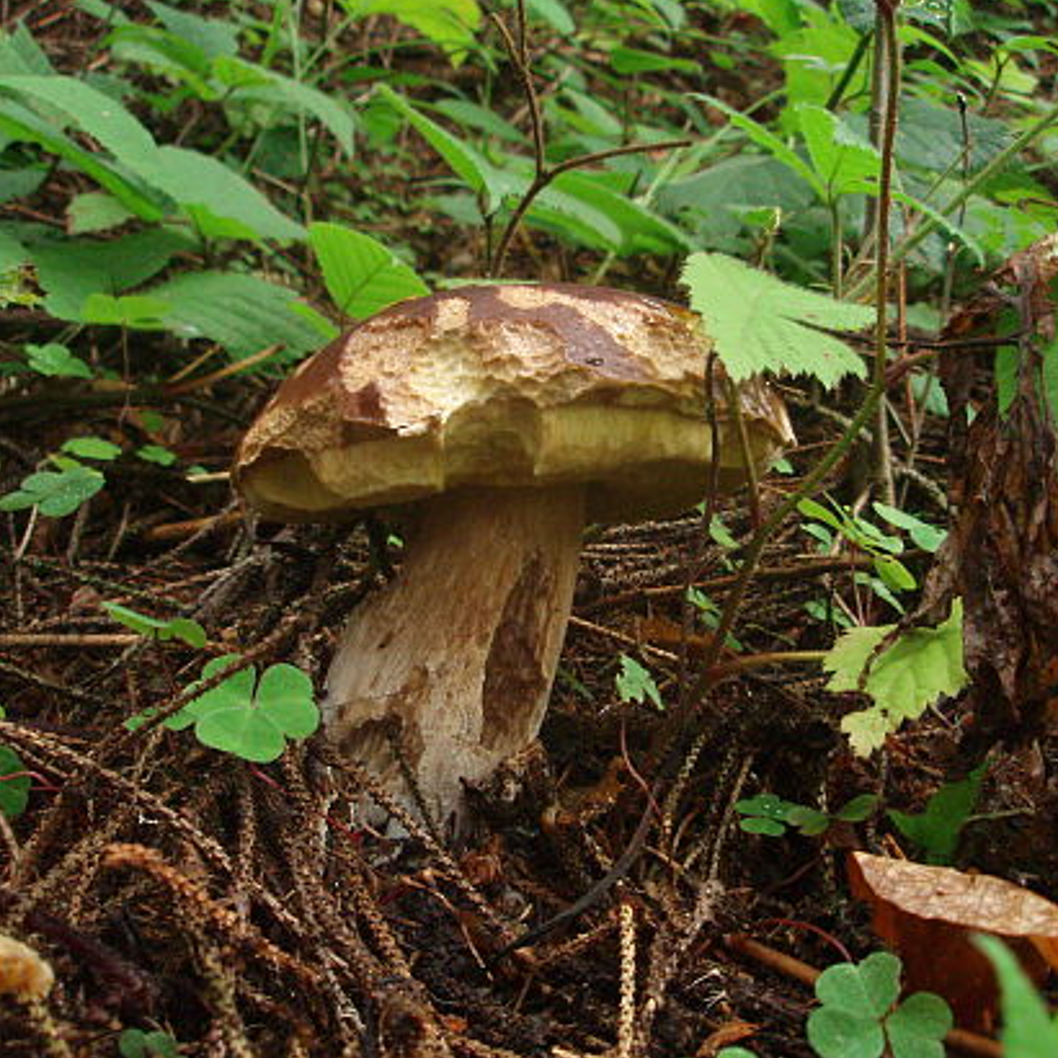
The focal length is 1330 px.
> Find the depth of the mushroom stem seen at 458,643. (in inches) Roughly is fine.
About 13 in
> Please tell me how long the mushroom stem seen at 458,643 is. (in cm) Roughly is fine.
About 8 cm
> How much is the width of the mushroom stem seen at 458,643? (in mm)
About 49 mm
